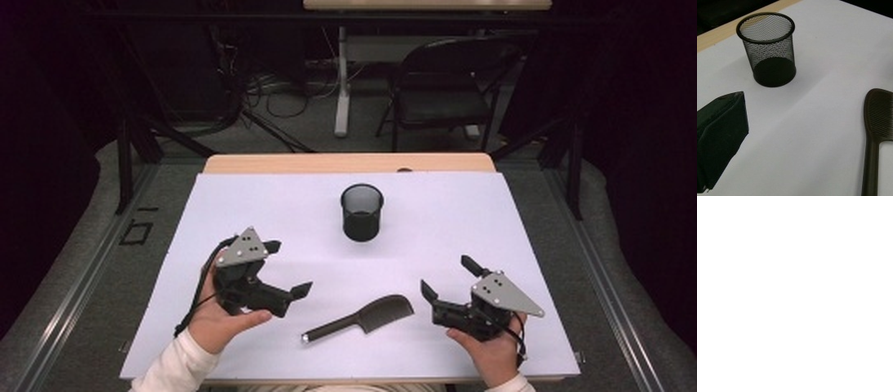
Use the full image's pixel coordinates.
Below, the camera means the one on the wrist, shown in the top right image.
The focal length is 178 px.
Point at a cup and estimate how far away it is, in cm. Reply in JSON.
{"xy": [767, 49], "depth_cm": 26.3}
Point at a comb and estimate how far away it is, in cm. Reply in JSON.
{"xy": [879, 122], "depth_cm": 28.1}
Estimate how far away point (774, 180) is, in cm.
22.7
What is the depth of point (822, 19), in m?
0.492
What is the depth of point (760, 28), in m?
0.307
